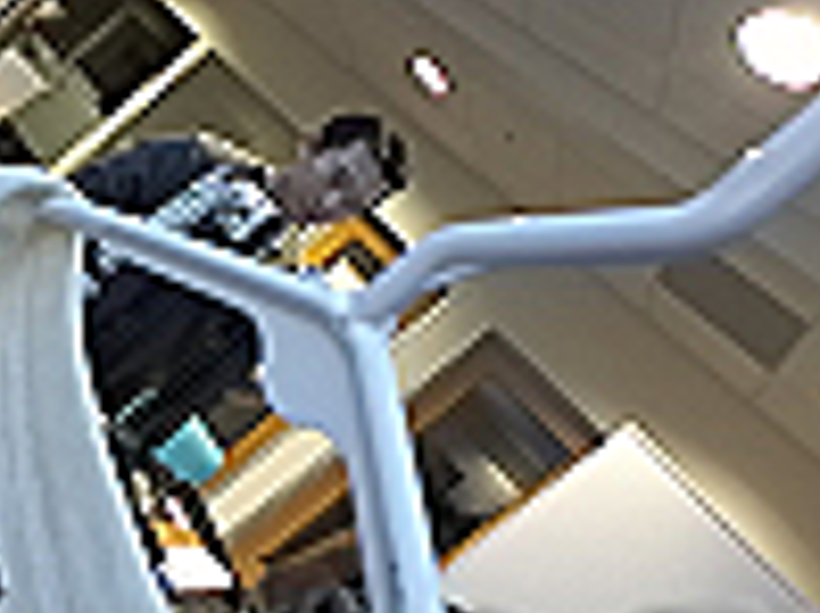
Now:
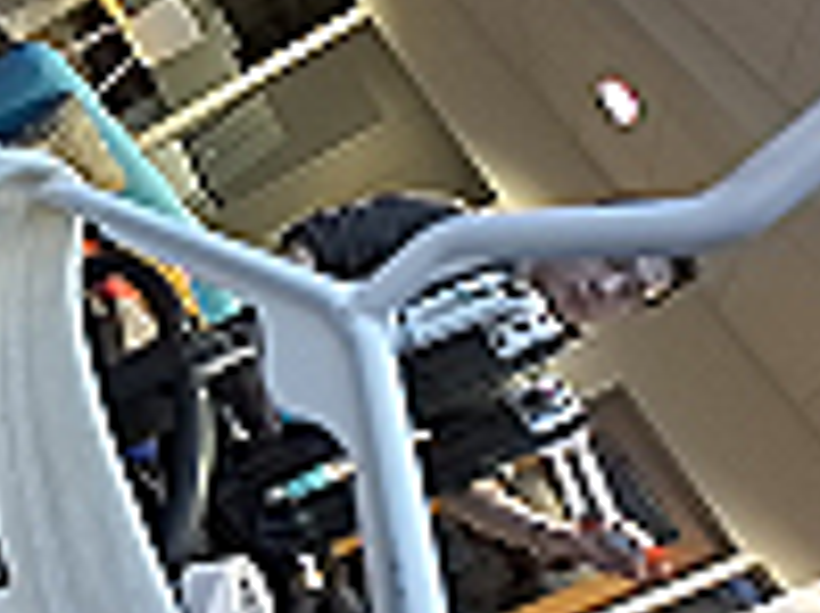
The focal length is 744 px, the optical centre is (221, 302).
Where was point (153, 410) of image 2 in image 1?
out of view
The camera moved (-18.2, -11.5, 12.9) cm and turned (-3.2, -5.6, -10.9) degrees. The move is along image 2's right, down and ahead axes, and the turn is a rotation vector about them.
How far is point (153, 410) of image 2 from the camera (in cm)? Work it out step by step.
Same point in image 1: out of view, so can't triangulate
Depth ≈ 81.5 cm
